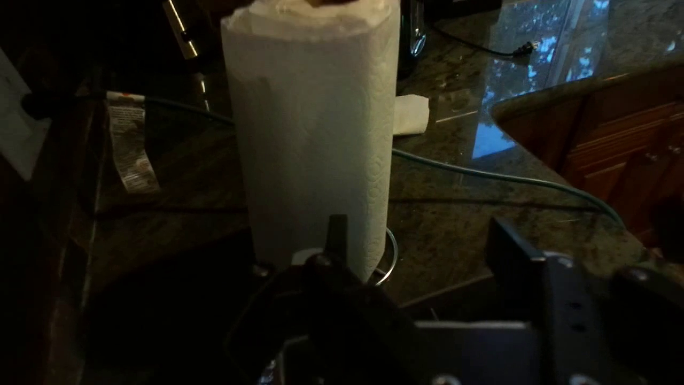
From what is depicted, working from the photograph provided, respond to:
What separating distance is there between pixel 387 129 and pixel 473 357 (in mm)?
260

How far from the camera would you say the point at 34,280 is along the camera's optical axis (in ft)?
1.213

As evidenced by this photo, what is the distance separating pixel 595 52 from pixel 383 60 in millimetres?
749

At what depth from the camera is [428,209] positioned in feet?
1.695

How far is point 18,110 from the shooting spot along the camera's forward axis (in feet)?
1.377

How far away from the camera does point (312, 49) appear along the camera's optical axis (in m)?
0.248

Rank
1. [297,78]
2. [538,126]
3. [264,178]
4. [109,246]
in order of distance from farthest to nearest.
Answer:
1. [538,126]
2. [109,246]
3. [264,178]
4. [297,78]

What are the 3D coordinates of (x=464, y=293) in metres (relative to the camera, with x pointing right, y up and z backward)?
(0.078, -0.065, -0.255)

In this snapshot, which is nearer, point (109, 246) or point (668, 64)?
point (109, 246)

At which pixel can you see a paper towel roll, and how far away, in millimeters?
[310,134], 290 millimeters

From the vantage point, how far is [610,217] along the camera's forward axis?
48.3 centimetres

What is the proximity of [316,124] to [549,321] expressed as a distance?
221mm

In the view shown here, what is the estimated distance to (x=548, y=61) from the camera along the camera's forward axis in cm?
79.3

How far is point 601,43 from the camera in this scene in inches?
33.00

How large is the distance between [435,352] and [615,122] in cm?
99.3

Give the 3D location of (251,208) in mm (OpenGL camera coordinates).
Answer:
(-90, -14, -380)

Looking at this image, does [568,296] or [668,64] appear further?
[668,64]

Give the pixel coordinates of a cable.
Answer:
(491,174)

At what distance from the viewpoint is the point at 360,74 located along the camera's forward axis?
268 mm
